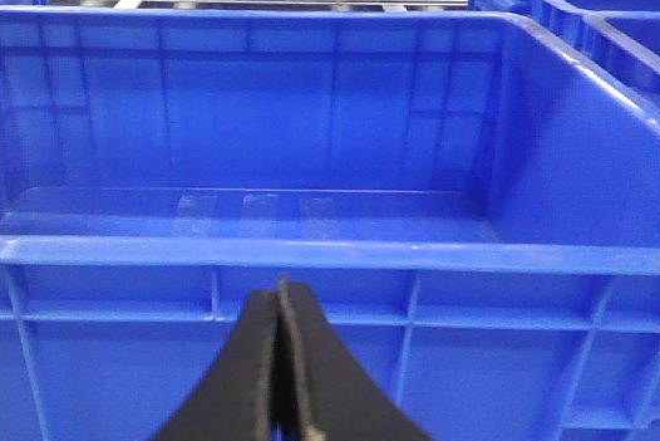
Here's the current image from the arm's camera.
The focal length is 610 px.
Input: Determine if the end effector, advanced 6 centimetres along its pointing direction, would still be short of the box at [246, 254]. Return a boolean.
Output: true
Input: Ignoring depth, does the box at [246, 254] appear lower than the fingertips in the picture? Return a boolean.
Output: false
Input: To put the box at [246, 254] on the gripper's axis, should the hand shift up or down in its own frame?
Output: down
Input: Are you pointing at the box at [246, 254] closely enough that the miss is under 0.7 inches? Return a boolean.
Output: false
